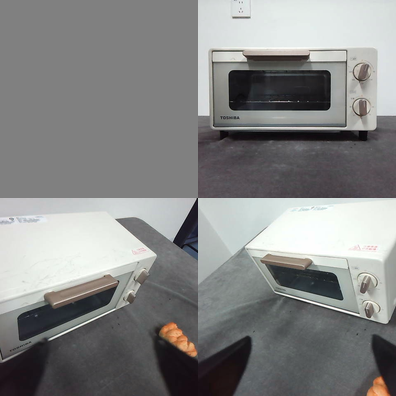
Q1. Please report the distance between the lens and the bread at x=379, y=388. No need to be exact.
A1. 300 mm, roughly.

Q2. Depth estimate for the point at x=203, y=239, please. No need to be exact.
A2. I'd estimate 1412 mm.

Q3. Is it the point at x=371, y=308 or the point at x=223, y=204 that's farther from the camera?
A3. It would be the point at x=223, y=204.

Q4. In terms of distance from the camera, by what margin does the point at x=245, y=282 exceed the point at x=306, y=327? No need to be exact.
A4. 274 mm farther.

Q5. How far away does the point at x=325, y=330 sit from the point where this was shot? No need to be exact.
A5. Close to 470 mm.

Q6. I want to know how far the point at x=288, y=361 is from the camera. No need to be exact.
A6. It's 451 mm away.

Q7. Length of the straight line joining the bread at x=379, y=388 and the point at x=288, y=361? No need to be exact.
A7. Around 217 mm, point to point.

